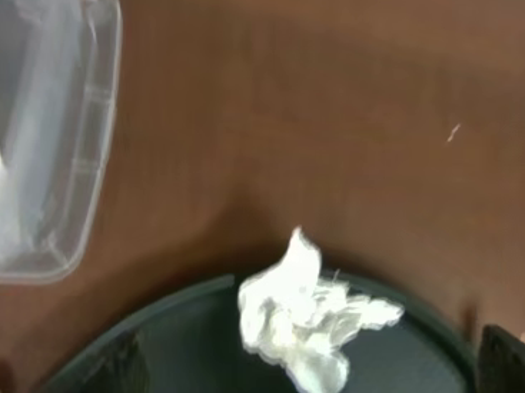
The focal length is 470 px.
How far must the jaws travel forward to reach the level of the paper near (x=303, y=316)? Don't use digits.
sixteen centimetres

